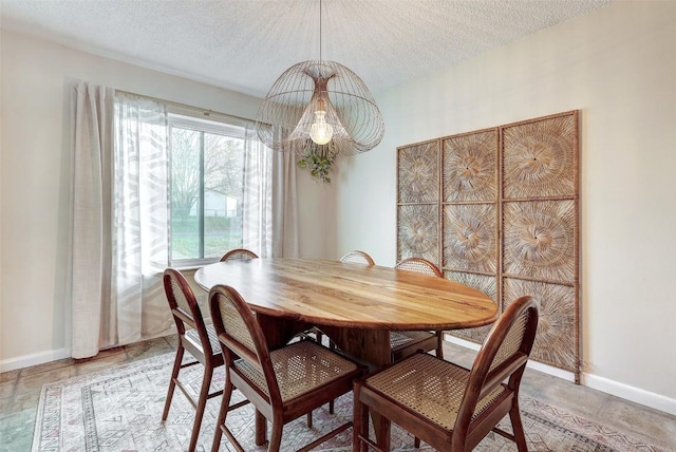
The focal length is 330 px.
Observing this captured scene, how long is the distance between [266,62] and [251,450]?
9.14ft

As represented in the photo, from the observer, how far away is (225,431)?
1.31m

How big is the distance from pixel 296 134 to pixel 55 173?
1.96 meters

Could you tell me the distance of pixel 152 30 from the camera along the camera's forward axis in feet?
7.64

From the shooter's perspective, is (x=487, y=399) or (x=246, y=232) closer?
(x=487, y=399)

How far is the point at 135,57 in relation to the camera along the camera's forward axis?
2732 mm

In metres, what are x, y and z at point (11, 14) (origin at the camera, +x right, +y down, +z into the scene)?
(-2.15, -1.40, 2.16)

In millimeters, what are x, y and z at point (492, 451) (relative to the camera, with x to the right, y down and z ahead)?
(733, 1068, 1552)

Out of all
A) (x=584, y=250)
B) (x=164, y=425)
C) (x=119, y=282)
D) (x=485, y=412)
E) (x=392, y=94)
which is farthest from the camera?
(x=392, y=94)

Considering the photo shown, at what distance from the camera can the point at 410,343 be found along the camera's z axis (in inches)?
66.1

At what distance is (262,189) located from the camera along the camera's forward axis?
3.55 meters

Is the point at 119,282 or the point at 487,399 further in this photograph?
the point at 119,282

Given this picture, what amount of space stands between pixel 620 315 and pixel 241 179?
333cm

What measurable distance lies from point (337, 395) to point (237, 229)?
2.60 m

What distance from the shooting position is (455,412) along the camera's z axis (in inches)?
41.6

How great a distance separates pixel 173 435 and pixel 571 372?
98.1 inches

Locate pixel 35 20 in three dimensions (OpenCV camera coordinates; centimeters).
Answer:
(-205, -139, 222)

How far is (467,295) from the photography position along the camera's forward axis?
56.4 inches

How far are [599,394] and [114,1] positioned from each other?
3.90 m

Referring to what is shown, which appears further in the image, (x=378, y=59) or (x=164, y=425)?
(x=378, y=59)

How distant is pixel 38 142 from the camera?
7.98 ft

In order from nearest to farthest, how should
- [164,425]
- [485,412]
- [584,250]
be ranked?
[485,412] → [164,425] → [584,250]

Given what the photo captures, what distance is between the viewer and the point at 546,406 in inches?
76.1
